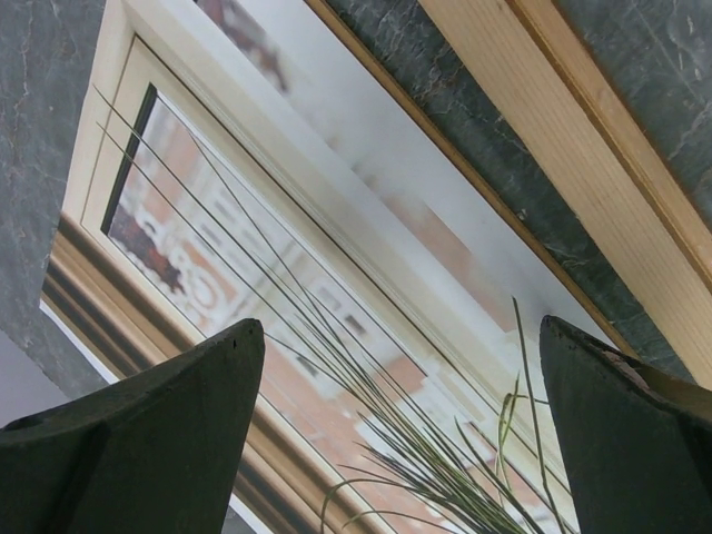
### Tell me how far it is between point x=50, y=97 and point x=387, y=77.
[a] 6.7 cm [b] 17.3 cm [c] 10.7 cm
b

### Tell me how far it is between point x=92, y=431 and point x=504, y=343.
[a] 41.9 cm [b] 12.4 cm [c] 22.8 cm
b

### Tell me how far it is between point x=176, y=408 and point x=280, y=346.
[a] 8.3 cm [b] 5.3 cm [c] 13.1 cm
c

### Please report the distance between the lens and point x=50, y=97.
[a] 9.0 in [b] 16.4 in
a

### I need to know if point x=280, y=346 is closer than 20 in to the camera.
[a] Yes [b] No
a

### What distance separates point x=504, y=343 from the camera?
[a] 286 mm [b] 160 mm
b

